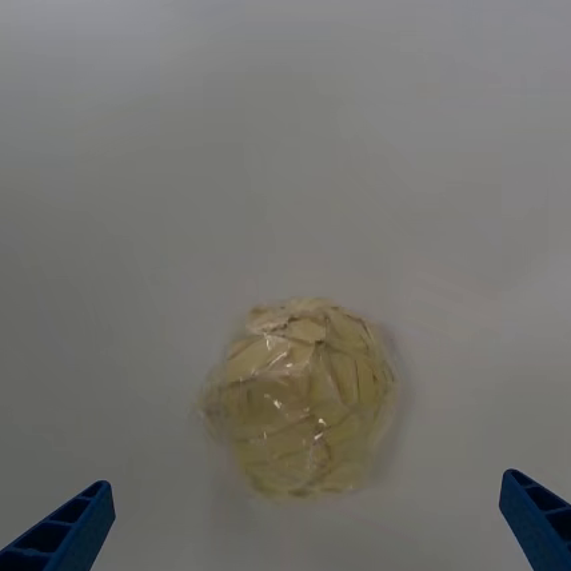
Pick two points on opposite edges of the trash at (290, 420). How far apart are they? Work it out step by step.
Physical span ≈ 6.3 cm
Edges: (263, 494), (334, 305)
Span in the image = √((334 − 263)² + (494 − 305)²) = 202 px
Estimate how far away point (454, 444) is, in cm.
20.2
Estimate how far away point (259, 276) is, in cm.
21.4
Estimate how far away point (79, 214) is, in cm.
22.3
